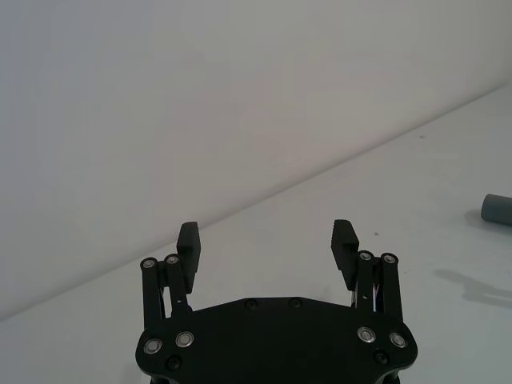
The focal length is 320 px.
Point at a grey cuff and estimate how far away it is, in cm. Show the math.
Position in the image: (497, 210)
Endpoints: (495, 222), (499, 195)
Size in pixels = √((499 - 495)² + (222 - 195)²) = 27 px
Actual size ≈ 3.0 cm
Depth = focal length · actual size / size in pixels = 320 · 3.0 / 27 = 35.6 cm
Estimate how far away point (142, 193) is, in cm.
41.8
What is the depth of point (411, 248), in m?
0.347
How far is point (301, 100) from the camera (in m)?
0.485
